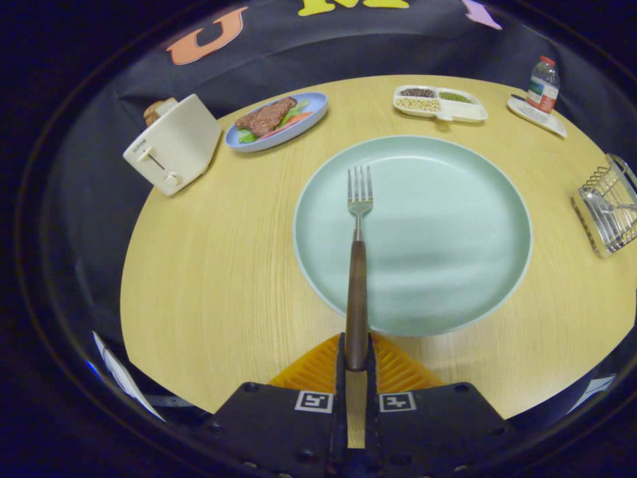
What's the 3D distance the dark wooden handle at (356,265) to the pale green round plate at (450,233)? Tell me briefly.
It comes to 8.9 cm.
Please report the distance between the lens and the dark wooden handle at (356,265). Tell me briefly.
Its depth is about 15.2 cm.
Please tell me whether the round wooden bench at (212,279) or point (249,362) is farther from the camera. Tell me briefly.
The round wooden bench at (212,279) is further away.
